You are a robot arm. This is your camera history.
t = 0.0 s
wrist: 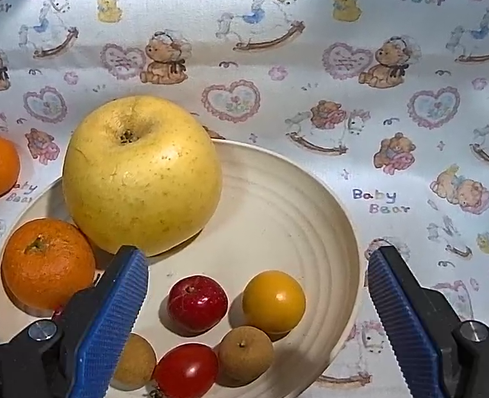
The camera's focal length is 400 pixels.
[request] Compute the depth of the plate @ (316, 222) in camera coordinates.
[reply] ~22.4 centimetres
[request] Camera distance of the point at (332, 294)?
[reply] ~18.7 centimetres
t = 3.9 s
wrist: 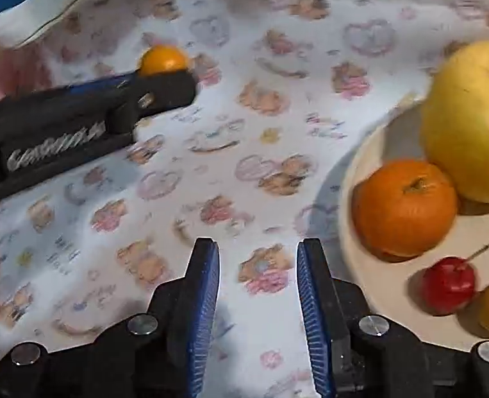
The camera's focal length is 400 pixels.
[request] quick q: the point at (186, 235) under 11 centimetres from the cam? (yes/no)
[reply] no
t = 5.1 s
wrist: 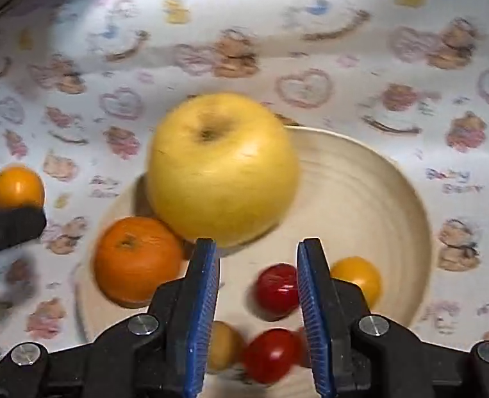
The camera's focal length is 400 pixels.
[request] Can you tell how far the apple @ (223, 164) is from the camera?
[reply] ~18.7 centimetres
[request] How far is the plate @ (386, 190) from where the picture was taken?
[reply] ~22.7 centimetres
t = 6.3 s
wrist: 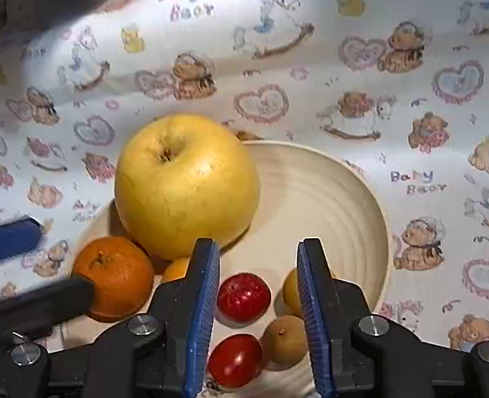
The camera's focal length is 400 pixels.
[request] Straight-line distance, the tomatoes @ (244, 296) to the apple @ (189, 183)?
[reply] ~6.3 centimetres
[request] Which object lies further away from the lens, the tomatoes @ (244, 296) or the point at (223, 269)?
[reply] the point at (223, 269)
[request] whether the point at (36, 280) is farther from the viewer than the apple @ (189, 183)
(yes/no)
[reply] yes
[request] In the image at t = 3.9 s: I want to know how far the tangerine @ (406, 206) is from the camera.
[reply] ~16.8 centimetres
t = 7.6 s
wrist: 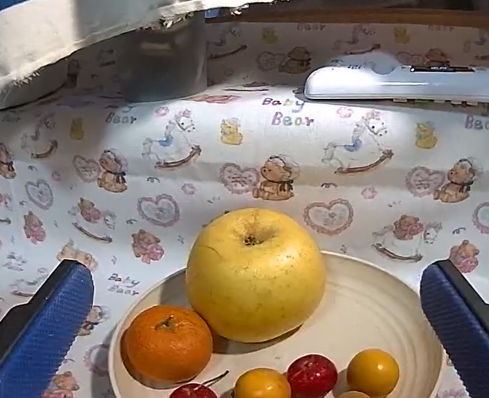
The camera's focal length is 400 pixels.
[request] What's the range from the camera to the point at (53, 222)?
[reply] ~35.4 centimetres
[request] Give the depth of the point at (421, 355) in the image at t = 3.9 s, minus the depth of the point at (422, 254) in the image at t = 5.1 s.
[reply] -11.6 centimetres
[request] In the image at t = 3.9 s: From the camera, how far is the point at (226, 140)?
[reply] ~30.8 centimetres
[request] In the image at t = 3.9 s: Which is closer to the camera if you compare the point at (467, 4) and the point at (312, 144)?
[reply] the point at (467, 4)
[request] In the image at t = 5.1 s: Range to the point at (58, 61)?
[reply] ~25.4 centimetres
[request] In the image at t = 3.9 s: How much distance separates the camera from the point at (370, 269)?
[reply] ~18.2 centimetres
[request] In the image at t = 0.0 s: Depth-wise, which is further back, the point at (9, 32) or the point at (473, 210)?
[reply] the point at (473, 210)
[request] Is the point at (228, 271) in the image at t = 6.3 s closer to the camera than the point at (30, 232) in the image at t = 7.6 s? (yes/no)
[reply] yes
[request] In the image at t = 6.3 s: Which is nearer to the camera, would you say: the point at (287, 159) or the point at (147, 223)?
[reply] the point at (147, 223)
